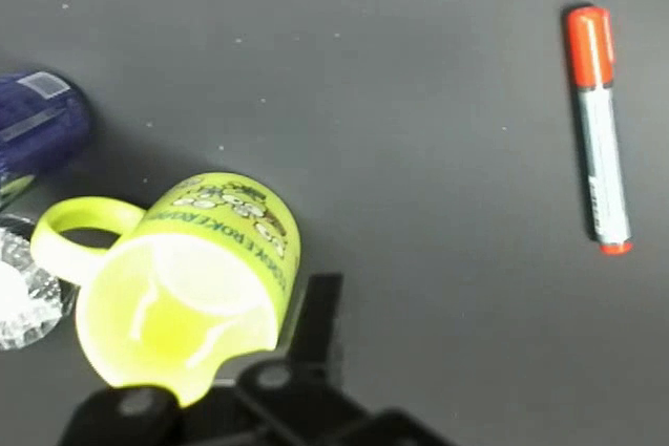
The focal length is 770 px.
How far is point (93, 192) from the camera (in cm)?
41.5
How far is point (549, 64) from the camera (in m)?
0.397
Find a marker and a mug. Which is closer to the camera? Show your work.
Marker: at (601, 136), depth ~ 39.8 cm
Mug: at (225, 225), depth ~ 34.5 cm
Compare the depths: 34.5 < 39.8
Closer: mug
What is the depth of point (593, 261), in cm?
43.5
